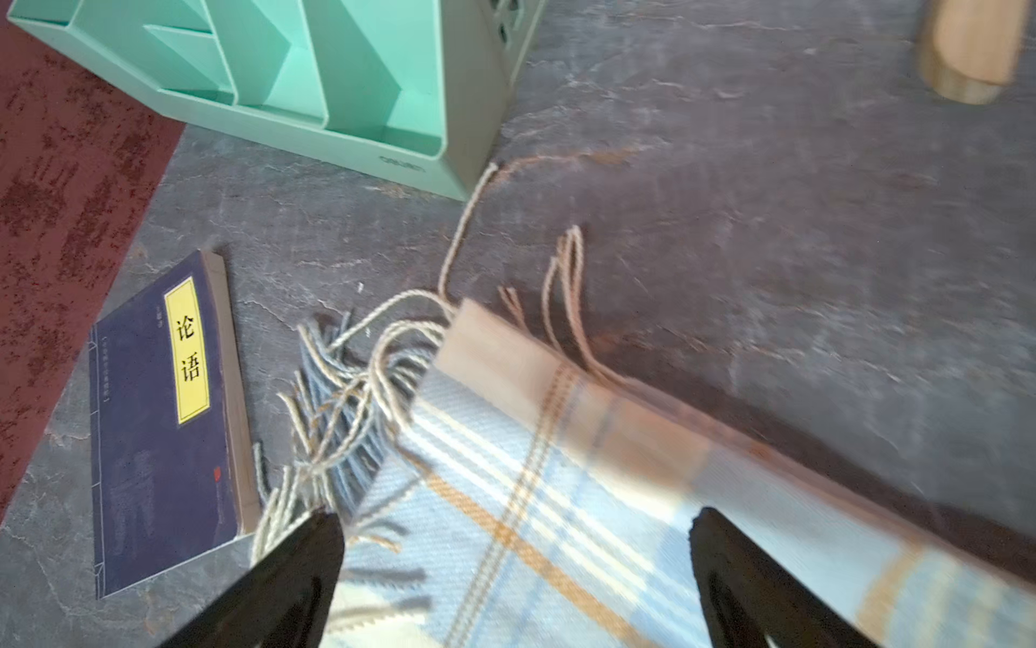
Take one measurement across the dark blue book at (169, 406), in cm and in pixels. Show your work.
True size ≈ 18.6 cm
Endpoints: (162, 275), (178, 566)
Size in the image = sqrt((178 - 162)^2 + (566 - 275)^2) = 291 px
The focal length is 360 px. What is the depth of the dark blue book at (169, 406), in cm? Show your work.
Depth = focal length * true size / size in the image = 360 * 18.6 / 291 = 23.0 cm
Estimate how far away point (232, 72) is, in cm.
22.9
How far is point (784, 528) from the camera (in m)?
0.135
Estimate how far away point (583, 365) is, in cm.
19.1
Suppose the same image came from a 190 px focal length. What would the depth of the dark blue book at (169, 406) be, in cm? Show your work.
Depth = focal length * true size / size in the image = 190 * 18.6 / 291 = 12.1 cm
